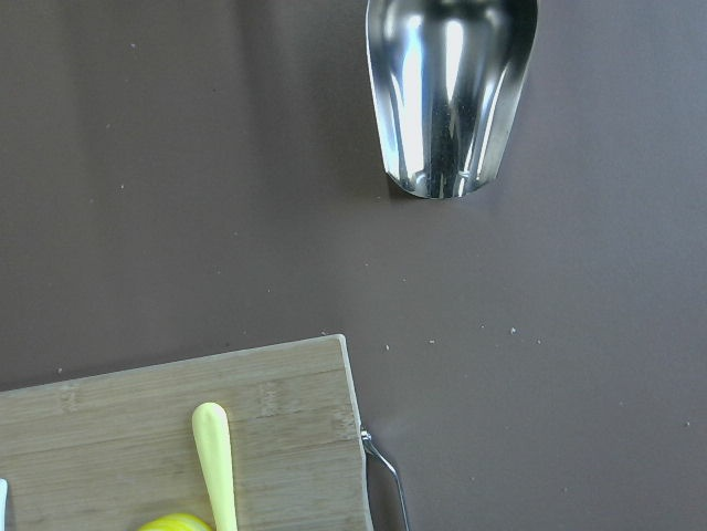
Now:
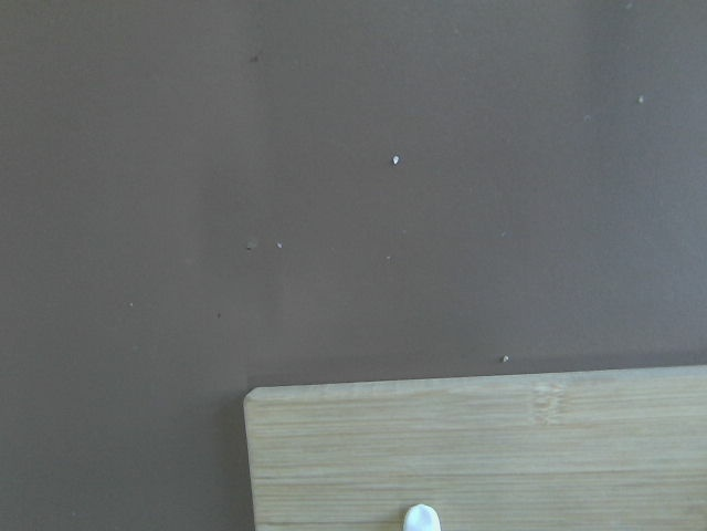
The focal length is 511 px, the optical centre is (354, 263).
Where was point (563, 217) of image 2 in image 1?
[85, 269]
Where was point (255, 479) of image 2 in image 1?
out of view
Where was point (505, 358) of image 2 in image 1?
[59, 370]
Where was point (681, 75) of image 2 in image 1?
[143, 169]
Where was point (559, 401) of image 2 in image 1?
[75, 395]
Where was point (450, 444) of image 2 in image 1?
[12, 433]
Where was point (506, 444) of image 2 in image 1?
[47, 429]
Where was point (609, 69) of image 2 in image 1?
[100, 168]
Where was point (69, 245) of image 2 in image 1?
out of view
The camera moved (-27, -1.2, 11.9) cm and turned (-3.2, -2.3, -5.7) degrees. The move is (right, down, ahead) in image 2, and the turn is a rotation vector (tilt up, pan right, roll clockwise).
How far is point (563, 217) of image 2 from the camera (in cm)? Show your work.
Match in image 1: (85, 269)
Lens distortion: small
Corrected for the turn = (85, 269) rotated by (3.2, 2.3, 5.7) degrees = (112, 215)
Disparity in x = 112 - 563 = -451 px
Pixels from centre = 112 - 354 = -242 px
Depth = (focal length · move right - pixels from centre · move ahead) / disparity = (511 · (-27) - (-242) · 11.9) / (-451) = (-13797 - (-2879.8)) / (-451) = -10917.2 / (-451) = 24.2 cm
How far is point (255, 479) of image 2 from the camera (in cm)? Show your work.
Match in image 1: out of view, so can't triangulate
Estimated depth ≈ 25.3 cm
